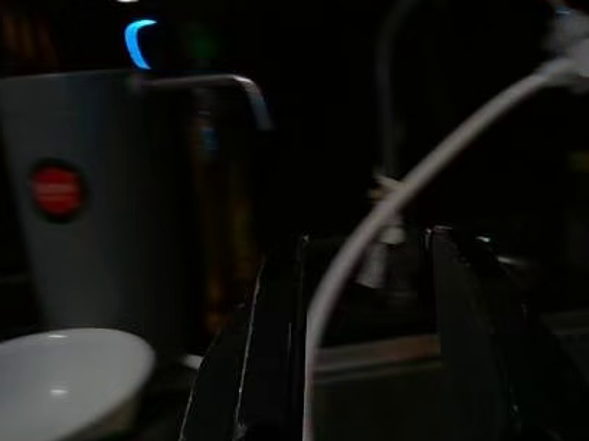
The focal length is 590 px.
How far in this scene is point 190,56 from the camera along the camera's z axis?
510 millimetres

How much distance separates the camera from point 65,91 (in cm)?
42.4

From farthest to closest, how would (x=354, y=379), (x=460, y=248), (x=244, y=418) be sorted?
(x=354, y=379)
(x=460, y=248)
(x=244, y=418)

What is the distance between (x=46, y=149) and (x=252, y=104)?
0.528 ft

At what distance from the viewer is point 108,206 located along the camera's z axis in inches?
17.74

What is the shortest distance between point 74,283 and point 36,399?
0.09 meters

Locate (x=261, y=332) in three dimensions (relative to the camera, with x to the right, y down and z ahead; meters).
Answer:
(-0.004, 0.014, 0.078)

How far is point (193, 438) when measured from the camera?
0.220ft

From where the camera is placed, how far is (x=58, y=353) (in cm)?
45.2

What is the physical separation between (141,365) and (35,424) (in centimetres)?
9.3

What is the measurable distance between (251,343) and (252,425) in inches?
0.47

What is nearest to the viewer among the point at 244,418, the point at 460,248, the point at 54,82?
the point at 244,418

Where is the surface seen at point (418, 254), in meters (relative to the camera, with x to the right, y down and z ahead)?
(0.113, 0.030, 0.527)

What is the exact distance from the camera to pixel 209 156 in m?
0.51

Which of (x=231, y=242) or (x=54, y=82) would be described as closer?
(x=54, y=82)

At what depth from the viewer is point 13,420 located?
43.4 centimetres

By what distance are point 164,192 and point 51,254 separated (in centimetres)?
9.7

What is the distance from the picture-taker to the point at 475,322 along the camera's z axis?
81mm

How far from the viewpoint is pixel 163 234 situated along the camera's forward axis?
1.594 ft

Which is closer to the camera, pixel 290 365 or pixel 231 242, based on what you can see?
pixel 290 365

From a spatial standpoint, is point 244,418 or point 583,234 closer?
point 244,418

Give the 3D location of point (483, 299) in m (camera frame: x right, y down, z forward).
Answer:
(0.027, 0.011, 0.082)

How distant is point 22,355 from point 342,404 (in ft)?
0.82
